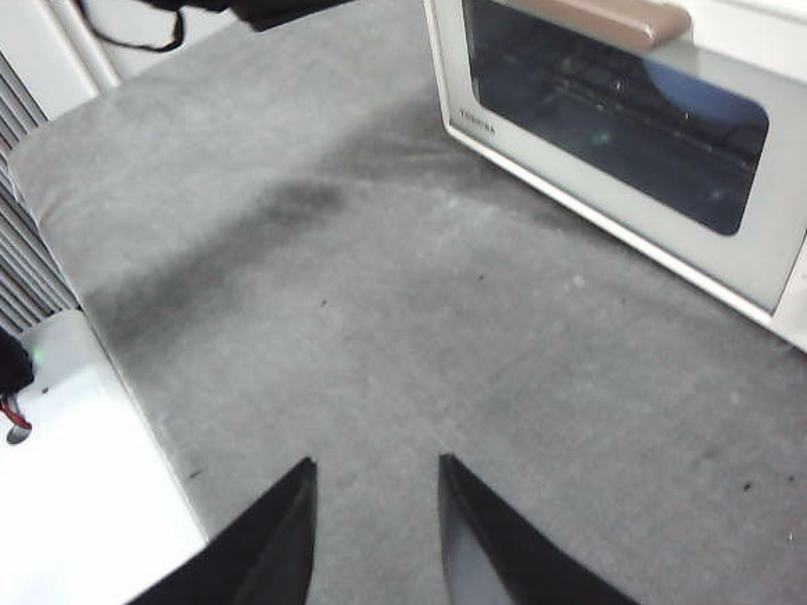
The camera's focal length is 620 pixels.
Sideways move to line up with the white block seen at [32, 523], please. Left 22.8 centimeters.
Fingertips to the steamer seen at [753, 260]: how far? Around 31.0 centimeters.
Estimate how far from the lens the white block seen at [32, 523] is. Around 41.8 centimeters.
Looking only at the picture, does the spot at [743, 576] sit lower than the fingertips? Yes.
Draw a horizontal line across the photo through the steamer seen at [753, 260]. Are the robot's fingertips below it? Yes.
